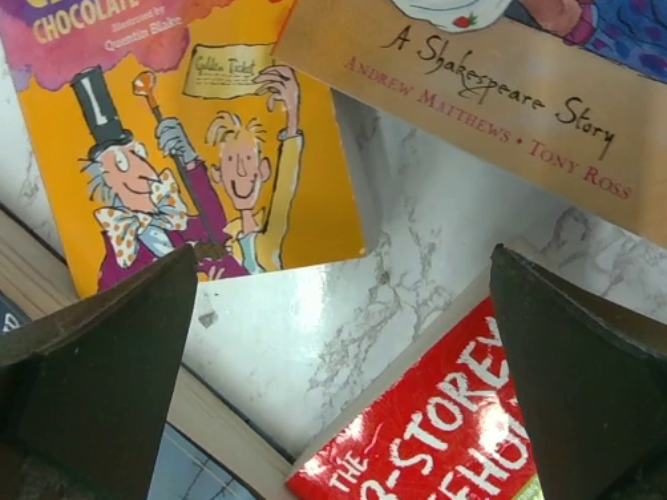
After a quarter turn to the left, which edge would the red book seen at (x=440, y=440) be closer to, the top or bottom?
top

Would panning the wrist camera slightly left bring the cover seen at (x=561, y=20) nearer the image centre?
no

